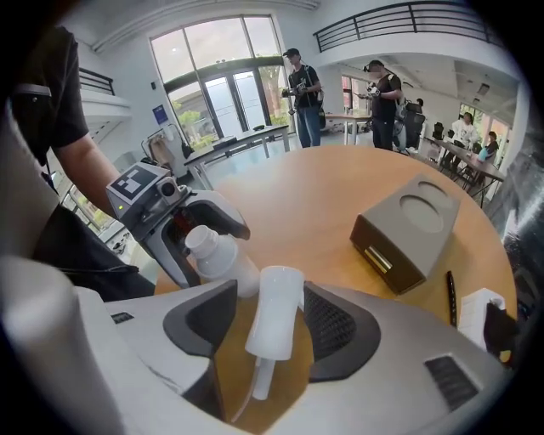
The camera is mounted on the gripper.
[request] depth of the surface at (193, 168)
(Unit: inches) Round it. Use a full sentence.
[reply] The camera sees the surface at (193, 168) at a depth of 61 in.
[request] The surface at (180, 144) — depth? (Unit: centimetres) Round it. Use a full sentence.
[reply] Relative to the camera, the surface at (180, 144) sits at a depth of 346 cm.
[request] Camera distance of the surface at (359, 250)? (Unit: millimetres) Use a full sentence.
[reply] The distance from the camera to the surface at (359, 250) is 216 mm.
